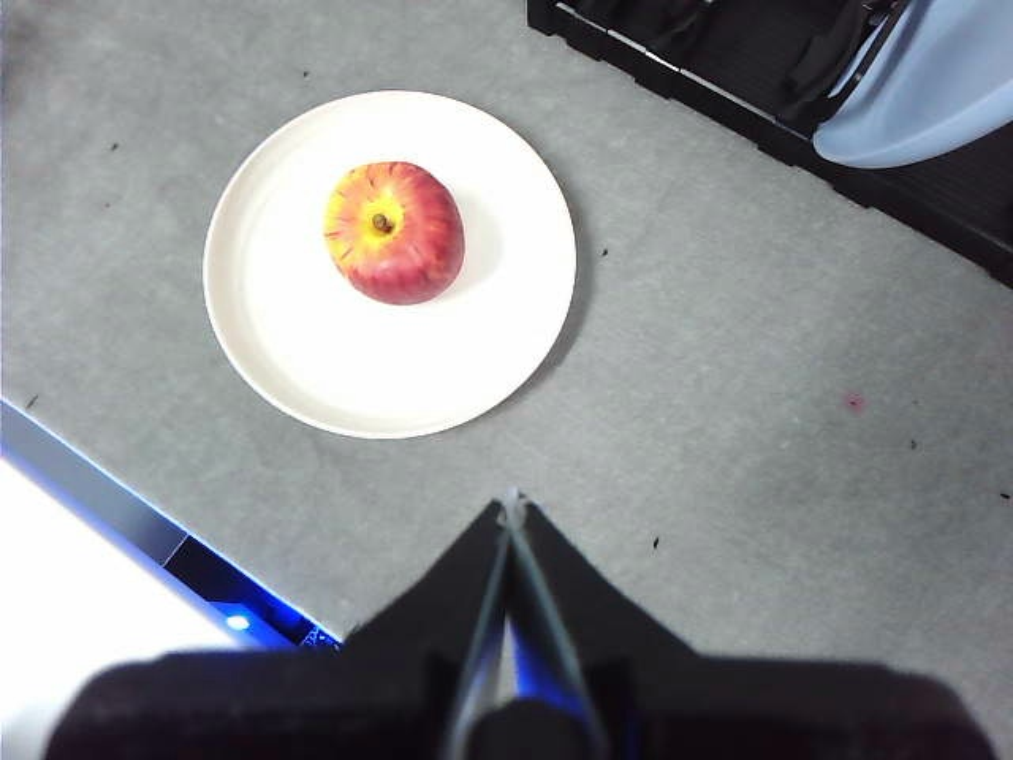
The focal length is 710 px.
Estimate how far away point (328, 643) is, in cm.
36.6
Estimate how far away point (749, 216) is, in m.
0.418
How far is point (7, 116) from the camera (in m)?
0.437
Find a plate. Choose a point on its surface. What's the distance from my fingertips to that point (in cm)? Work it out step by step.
Where the fingertips would meet: pixel (518, 515), depth ~ 13.4 cm
Plate: pixel (364, 368), depth ~ 39.1 cm
Forward = object depth - fingertip depth = 39.1 - 13.4 = 25.7 cm
Right of the fingertips ~ -8.5 cm
Down from the fingertips ~ -3.1 cm
Distance = sqrt(forward**2 + right**2 + down**2) = sqrt(25.7**2 + (-8.5)**2 + (-3.1)**2) = 27.2 cm
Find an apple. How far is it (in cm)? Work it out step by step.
Location: (391, 220)
Opposite edges: (393, 162), (393, 303)
Apparent span = 303 - 162 = 141 px
Real span ~ 7.0 cm
Depth = focal length * real span / apparent span = 710 * 7.0 / 141 = 35.2 cm
